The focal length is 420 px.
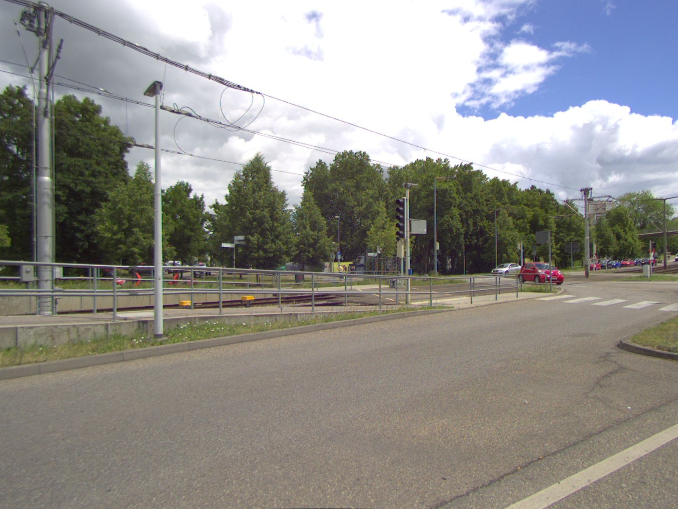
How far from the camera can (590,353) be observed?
6772 millimetres

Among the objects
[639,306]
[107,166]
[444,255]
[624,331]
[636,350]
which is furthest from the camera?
[444,255]

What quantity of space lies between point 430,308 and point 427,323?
2.68 meters

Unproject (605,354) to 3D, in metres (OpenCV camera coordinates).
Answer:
(4.16, 1.51, 6.65)

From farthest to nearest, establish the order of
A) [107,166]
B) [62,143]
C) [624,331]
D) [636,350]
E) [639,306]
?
[107,166], [62,143], [639,306], [624,331], [636,350]

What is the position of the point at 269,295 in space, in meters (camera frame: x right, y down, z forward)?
(-3.11, 1.78, 18.57)

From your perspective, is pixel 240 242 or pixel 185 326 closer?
pixel 185 326

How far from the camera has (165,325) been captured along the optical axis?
7.33 meters

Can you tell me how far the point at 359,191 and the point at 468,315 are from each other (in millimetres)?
63423

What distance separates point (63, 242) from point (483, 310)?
2662 centimetres

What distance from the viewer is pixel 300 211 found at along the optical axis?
39.9 meters

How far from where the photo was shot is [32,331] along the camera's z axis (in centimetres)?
598

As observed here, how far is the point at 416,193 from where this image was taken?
54.9 metres

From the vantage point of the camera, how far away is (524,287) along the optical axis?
21054mm

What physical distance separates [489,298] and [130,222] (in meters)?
20.5

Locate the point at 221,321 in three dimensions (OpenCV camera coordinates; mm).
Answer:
(-2264, 1248, 7964)

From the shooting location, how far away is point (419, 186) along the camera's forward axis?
54654mm

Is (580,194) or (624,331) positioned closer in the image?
(624,331)

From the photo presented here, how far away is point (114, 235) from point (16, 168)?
936 centimetres

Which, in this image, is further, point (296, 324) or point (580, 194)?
point (580, 194)

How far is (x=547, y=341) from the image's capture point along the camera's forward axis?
7729 mm

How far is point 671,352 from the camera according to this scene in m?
6.67

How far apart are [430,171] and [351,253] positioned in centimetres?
2618
